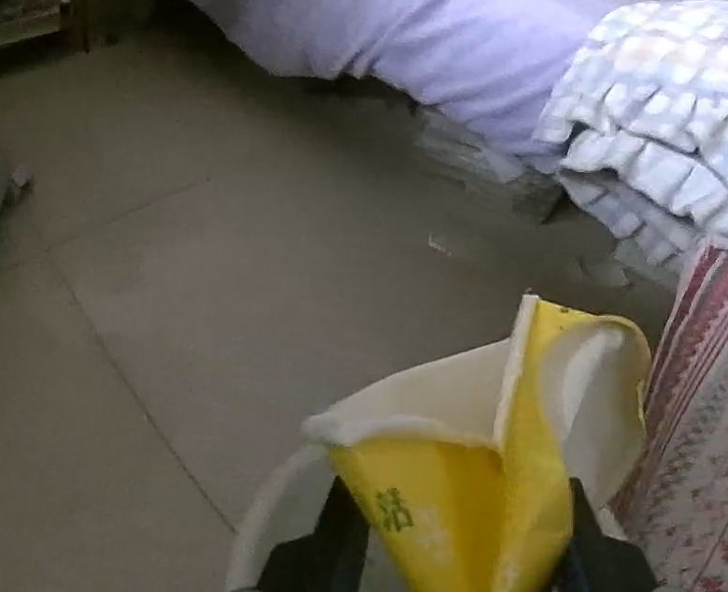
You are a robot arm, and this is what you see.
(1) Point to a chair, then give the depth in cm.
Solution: not found
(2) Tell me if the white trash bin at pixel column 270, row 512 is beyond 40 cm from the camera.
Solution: no
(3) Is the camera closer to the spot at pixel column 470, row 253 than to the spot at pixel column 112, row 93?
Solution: yes
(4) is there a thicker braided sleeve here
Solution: no
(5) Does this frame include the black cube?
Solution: no
